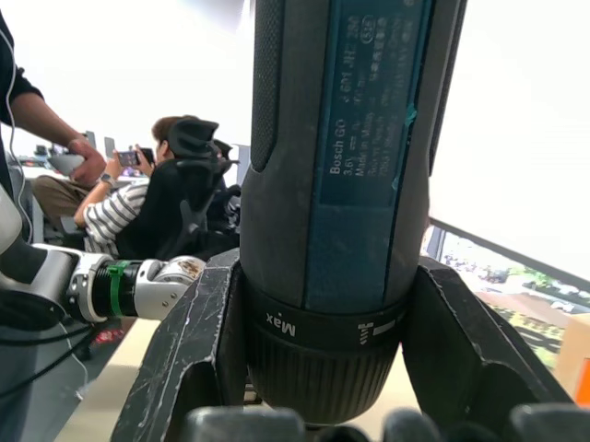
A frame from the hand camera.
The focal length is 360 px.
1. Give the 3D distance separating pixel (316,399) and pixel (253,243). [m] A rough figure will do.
0.04 m
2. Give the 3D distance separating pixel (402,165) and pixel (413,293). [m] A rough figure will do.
0.03 m
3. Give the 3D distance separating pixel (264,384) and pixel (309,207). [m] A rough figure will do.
0.05 m
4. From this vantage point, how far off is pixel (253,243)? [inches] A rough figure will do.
3 in
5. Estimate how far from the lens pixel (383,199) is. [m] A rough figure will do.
0.06 m
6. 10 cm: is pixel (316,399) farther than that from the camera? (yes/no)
no
